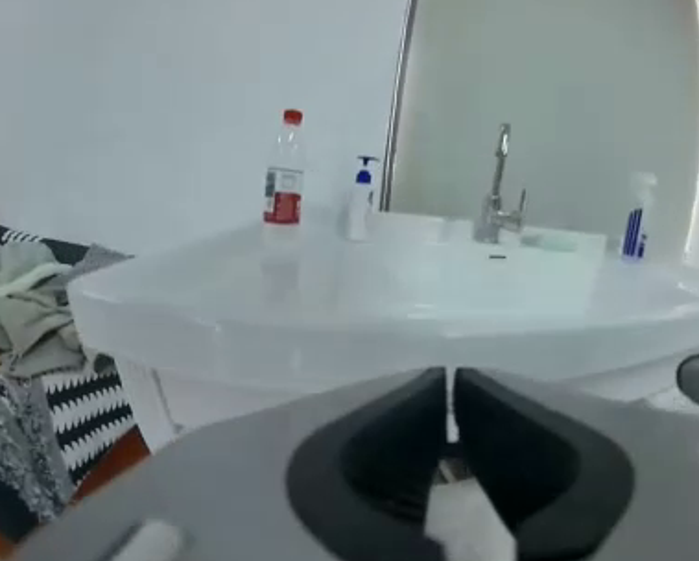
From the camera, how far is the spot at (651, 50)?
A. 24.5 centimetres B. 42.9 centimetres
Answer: B
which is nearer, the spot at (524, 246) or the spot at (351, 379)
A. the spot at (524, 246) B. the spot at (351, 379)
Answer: B
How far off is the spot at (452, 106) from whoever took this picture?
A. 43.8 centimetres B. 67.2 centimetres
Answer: B
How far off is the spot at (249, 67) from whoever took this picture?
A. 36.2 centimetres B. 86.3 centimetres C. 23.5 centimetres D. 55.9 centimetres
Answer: D
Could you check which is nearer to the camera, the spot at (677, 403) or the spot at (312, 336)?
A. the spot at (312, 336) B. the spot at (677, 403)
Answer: A
